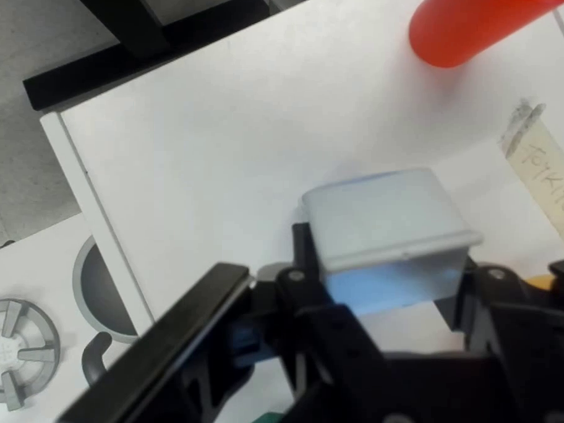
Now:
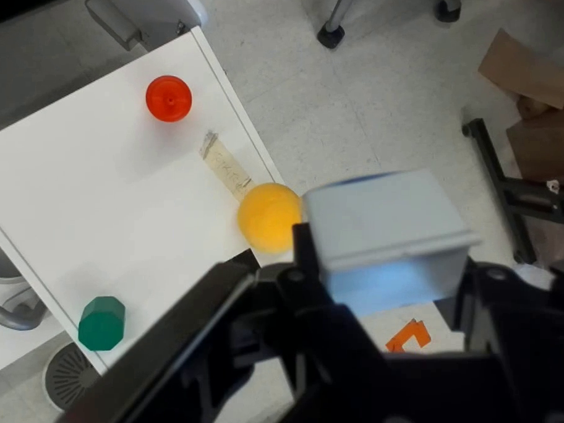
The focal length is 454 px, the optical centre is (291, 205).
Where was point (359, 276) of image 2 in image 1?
moved
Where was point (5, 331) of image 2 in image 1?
hidden
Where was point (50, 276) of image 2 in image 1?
hidden
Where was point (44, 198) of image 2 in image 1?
[202, 203]
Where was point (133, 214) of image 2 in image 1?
hidden
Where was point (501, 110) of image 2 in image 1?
out of view
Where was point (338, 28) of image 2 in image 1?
hidden
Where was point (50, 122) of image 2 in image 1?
[234, 62]
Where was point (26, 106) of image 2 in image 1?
hidden
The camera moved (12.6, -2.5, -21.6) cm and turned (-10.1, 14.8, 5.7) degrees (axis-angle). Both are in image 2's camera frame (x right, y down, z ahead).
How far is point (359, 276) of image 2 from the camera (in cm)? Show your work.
Same point in image 1: it moved, so can't triangulate
Depth ≈ 13.4 cm
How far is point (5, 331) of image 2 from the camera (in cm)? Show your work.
Same point in image 1: hidden, so can't triangulate
Depth ≈ 77.0 cm
